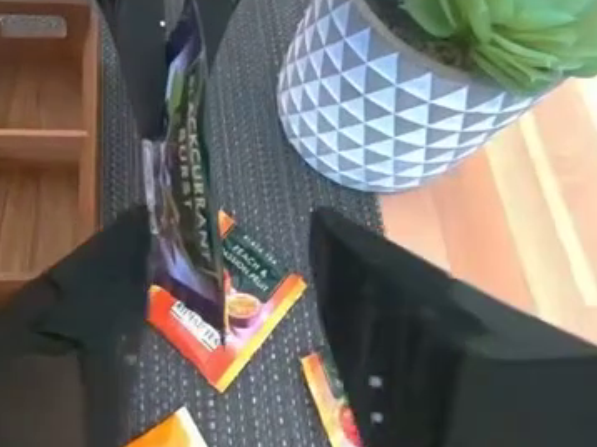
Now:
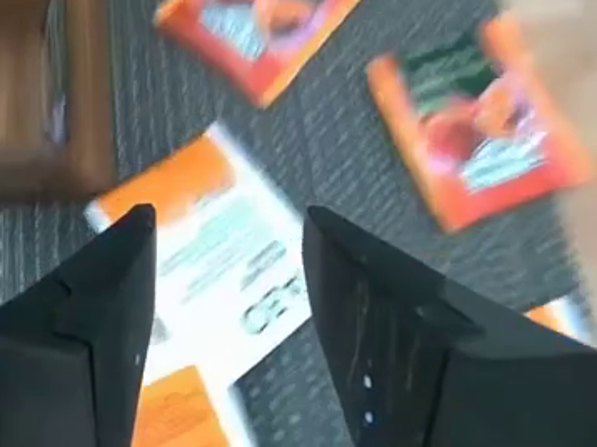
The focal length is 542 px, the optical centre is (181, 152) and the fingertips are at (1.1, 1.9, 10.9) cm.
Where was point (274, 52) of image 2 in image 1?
[230, 342]
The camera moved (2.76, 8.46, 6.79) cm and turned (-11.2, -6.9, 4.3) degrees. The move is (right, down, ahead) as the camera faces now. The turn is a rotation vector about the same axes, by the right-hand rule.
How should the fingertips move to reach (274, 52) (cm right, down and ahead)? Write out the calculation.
Same point in image 1: (230, 342)
Lens distortion: small
Without the rotation = (230, 342) rotated by (11.2, 6.9, -4.3) degrees = (303, 225)
Parallax in y = 225 - 52 = 173 px
Pixels from centre = 225 - 152 = 73 px
Depth = (focal length × move down - pixels from centre × move ahead) / parallax = (542 × 8.46 - 73 × 6.79) / 173 = (4585.32 - 495.67) / 173 = 4089.65 / 173 = 23.6 cm
Right of the camera = (x - centre x) × depth / focal length = (274 - 181) × 23.6 / 542 = 4.0 cm
Down from the camera = (y - centre y) × depth / focal length = (52 - 152) × 23.6 / 542 = -4.4 cm
From the fingertips = (right, down, depth) - fingertips = (4.0, -4.4, 23.6) - (1.1, 1.9, 10.9) = (2.9, -6.3, 12.7) cm
Would the fingertips close on that exact spot? no
